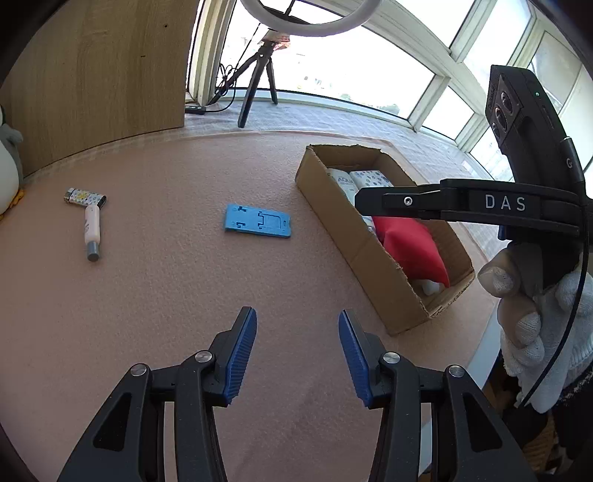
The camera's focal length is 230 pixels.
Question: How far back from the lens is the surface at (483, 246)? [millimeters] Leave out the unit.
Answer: 458

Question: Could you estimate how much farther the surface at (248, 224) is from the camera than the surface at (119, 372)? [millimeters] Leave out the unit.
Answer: 119

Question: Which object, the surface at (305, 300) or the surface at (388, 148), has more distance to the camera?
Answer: surface at (388, 148)

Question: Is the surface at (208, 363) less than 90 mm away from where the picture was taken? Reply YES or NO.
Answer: YES

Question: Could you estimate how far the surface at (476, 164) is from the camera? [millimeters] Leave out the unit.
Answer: 1144

